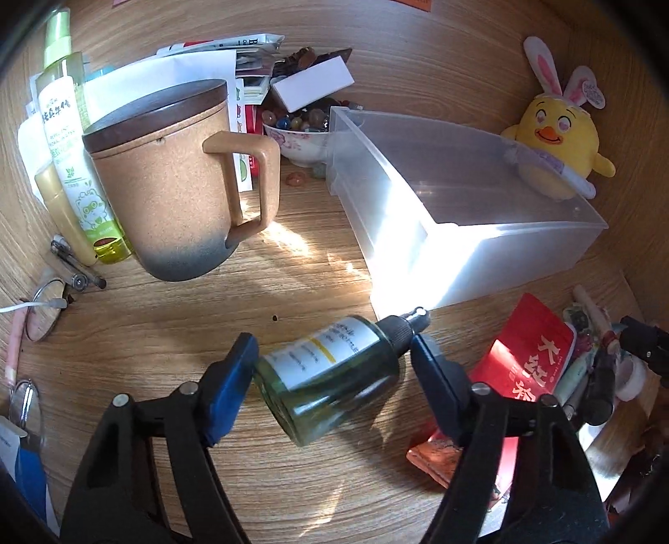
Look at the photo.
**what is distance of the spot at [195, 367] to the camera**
4.8 in

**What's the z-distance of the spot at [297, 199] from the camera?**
8.8 in

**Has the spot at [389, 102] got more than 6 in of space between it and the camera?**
yes

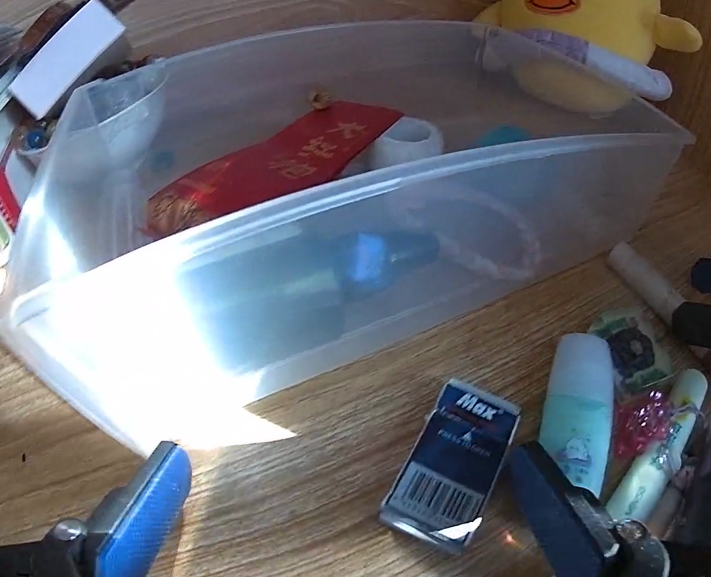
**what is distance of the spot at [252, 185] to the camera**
6.3 in

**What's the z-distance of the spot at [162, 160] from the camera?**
8.0 in

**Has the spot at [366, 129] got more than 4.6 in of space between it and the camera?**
yes

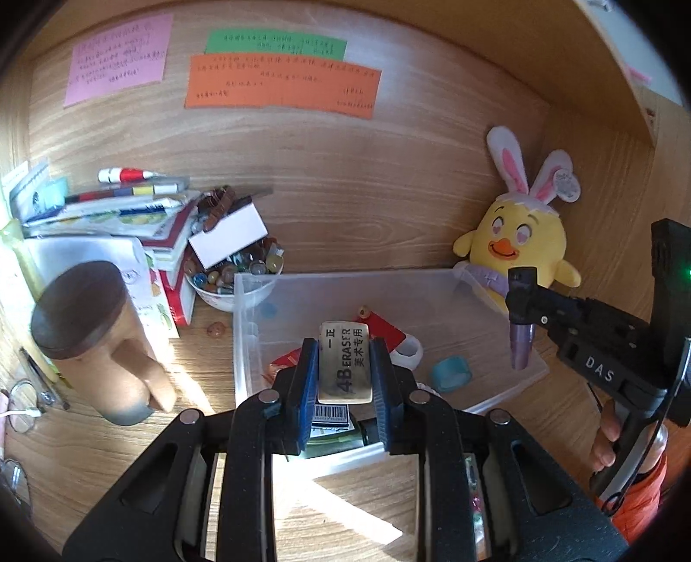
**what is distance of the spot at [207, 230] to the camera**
8.0 in

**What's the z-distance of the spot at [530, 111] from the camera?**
11.5 in

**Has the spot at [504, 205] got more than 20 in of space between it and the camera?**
no

